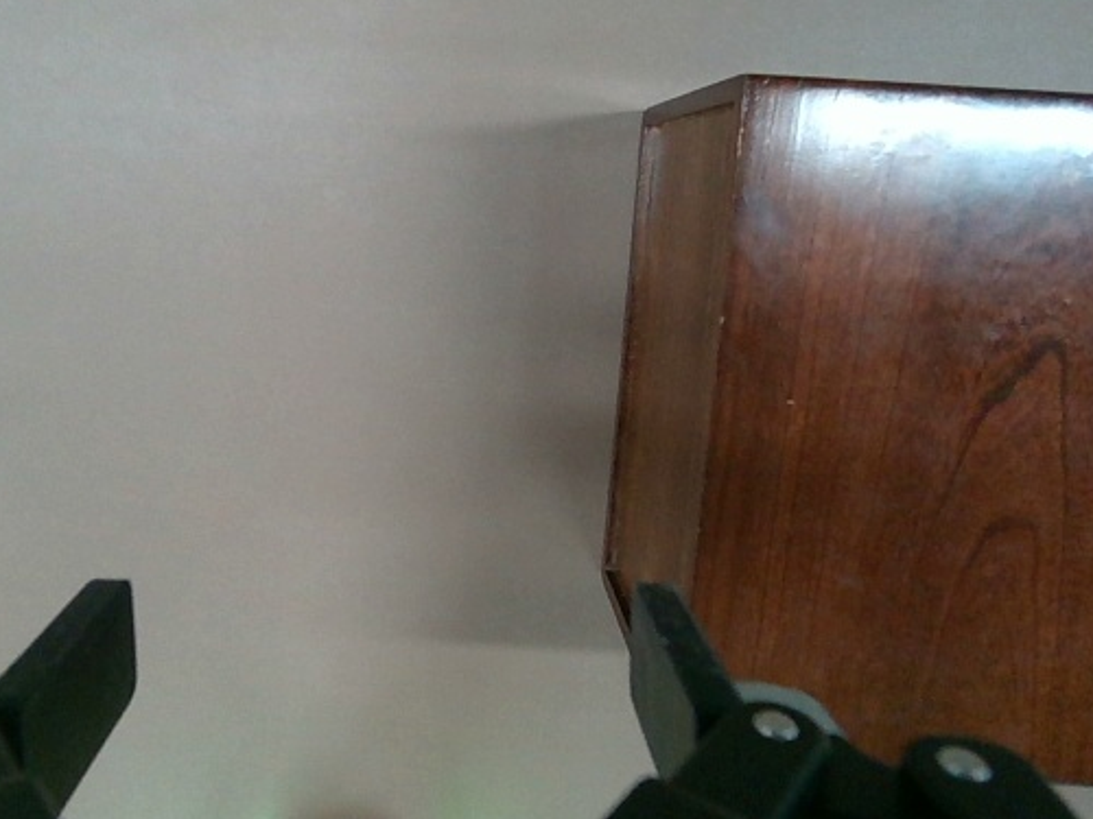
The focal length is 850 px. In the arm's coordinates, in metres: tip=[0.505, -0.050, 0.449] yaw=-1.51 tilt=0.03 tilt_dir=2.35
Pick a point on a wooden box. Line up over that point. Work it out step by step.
Wooden box: pixel (888, 431)
Where the gripper would land: (437, 325)
Error right in the picture ~ 0.220 m
Error up in the picture ~ -0.025 m
Picture right, in the arm's axes = (cos(yaw), sin(yaw)) = (cos(-1.51), sin(-1.51)) = (0.061, -0.998)
Picture up, in the arm's axes = (-sin(yaw), cos(yaw)) = (0.998, 0.061)
Move = error right * picture right + error up * picture up = 0.220 * (0.061, -0.998) + (-0.025) * (0.998, 0.061) = (-0.012, -0.221) m
New position = tip + move = (0.505, -0.050) + (-0.012, -0.221) = (0.493, -0.271) m
Distance to move = sqrt((-0.012)**2 + (-0.221)**2) = 0.221 m
Lined up already (within 0.02 m)? 0.221 >= 0.02, so no
